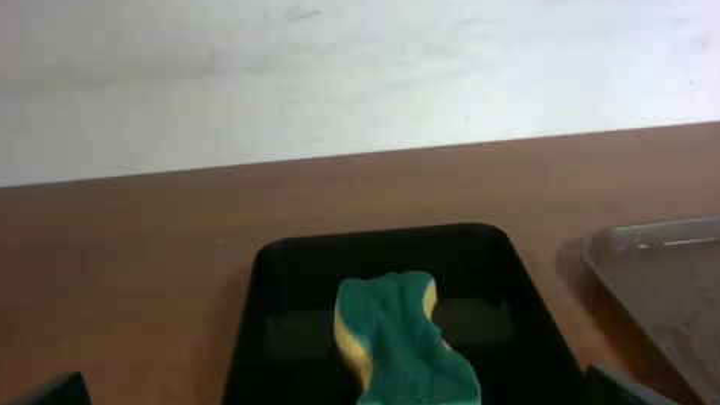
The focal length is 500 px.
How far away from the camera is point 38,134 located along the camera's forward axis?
0.605 m

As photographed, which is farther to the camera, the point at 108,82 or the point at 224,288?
the point at 108,82

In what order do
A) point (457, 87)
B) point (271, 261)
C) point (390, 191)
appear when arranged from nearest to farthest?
point (271, 261)
point (390, 191)
point (457, 87)

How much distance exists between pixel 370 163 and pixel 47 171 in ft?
1.384

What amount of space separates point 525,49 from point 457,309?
35.9 centimetres

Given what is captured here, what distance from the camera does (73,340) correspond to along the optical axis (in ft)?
1.181

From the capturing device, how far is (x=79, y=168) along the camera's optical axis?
627 mm

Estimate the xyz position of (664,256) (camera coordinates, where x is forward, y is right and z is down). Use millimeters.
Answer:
(397, 240, 43)

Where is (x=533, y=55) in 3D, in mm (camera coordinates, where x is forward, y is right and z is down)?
(586, 200, -170)

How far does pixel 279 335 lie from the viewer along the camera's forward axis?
347mm

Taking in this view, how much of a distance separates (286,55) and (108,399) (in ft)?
1.336

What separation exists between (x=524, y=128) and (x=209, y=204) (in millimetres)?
391

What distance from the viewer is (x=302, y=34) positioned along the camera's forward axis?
565mm

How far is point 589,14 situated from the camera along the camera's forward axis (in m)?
0.568

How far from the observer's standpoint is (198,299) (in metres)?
0.394

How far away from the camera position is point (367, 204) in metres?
0.511

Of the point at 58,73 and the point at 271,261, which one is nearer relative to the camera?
the point at 271,261

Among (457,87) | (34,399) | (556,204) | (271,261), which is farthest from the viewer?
(457,87)

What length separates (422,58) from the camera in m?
0.582

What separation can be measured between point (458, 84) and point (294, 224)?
0.874 feet

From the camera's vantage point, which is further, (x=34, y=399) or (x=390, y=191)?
(x=390, y=191)

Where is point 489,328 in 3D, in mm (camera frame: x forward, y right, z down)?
(337, 88, 86)

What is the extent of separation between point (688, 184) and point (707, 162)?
0.064 metres
